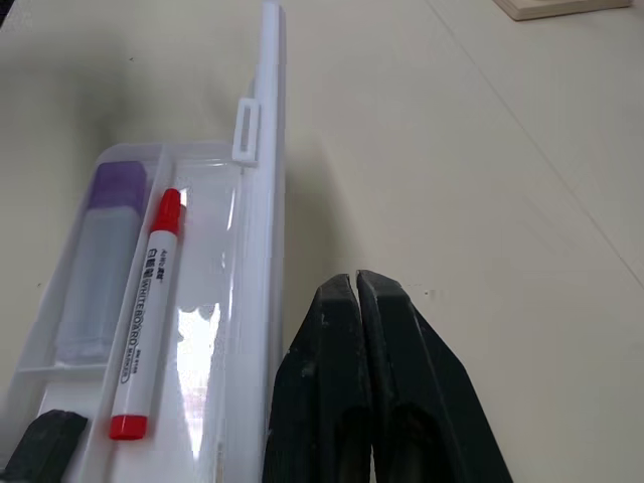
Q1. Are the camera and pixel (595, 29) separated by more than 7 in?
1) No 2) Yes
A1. 2

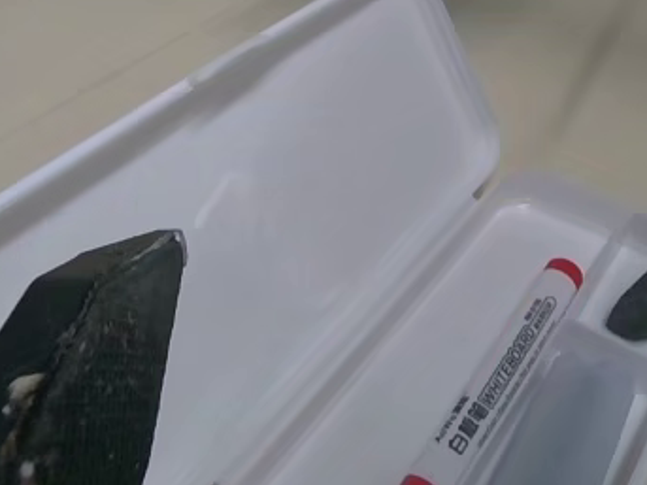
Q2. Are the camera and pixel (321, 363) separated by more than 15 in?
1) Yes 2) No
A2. 2

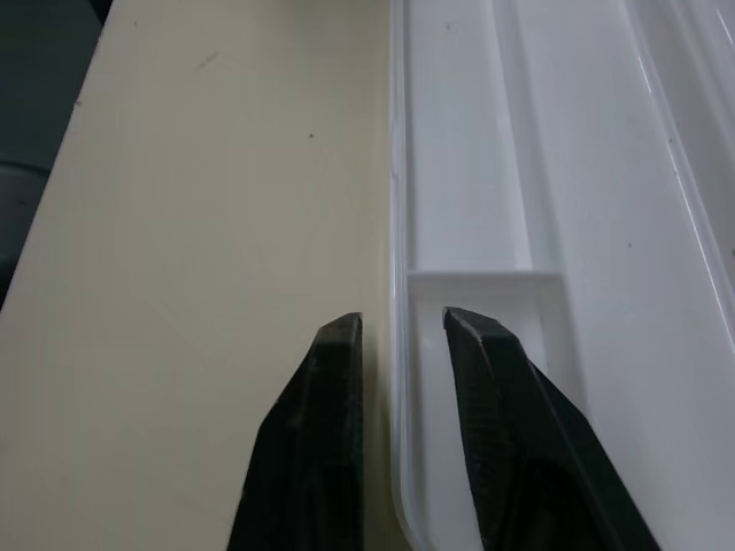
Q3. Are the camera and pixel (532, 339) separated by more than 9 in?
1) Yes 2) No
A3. 2

